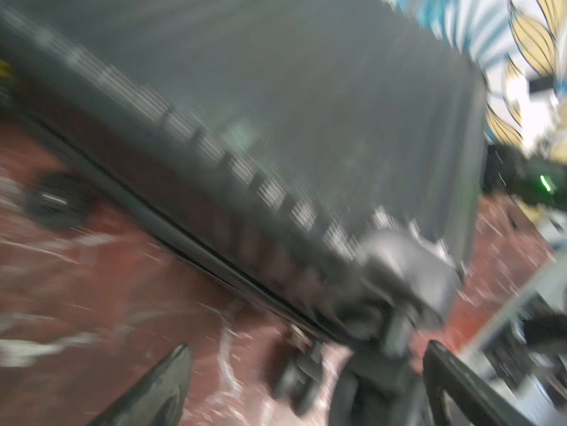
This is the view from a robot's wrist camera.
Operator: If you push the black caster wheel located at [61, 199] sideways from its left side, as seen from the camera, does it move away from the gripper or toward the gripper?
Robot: Toward the gripper
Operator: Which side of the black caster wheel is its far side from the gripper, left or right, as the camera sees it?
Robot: Left
